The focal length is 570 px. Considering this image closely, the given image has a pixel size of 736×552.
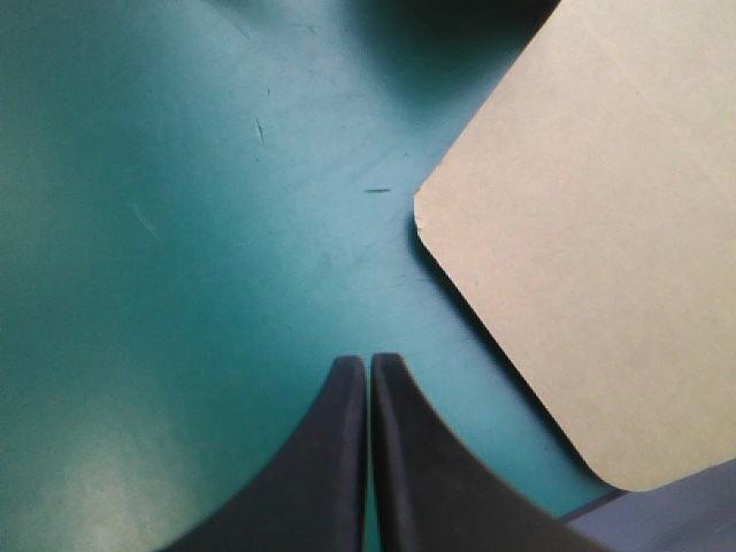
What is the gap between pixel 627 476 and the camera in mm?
198

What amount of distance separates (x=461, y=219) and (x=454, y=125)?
42 millimetres

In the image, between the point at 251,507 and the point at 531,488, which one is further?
the point at 531,488

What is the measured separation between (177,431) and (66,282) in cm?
6.9

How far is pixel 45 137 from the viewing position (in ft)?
0.727

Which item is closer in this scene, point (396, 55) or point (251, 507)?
point (251, 507)

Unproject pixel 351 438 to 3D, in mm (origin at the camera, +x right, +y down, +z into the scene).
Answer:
(-2, 28, 84)

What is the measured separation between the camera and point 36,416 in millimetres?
202

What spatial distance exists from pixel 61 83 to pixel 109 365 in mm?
112

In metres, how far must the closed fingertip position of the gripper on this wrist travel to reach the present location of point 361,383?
0.020

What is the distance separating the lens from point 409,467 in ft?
0.249

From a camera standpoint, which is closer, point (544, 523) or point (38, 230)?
point (544, 523)

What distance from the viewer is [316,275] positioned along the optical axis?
21.4 centimetres

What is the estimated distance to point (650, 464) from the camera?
0.195 metres

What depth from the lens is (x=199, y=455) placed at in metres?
0.201

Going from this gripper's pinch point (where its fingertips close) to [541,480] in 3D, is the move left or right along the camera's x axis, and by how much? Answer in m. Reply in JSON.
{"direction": "right", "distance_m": 0.061}

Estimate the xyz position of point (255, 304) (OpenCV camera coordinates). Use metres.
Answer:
(-0.040, 0.021, 0.211)

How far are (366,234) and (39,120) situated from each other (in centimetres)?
13.4

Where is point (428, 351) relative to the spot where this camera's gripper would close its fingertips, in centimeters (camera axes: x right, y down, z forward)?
(2.2, 0.7, 8.9)

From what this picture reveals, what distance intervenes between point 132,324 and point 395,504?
165 millimetres

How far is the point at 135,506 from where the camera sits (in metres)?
0.197

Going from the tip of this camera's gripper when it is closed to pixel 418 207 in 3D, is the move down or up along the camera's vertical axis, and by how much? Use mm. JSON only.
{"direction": "up", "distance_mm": 47}

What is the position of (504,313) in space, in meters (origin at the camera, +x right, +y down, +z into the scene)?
(0.051, 0.024, 0.207)

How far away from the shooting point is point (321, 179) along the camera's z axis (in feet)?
0.725

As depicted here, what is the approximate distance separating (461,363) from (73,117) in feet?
0.578
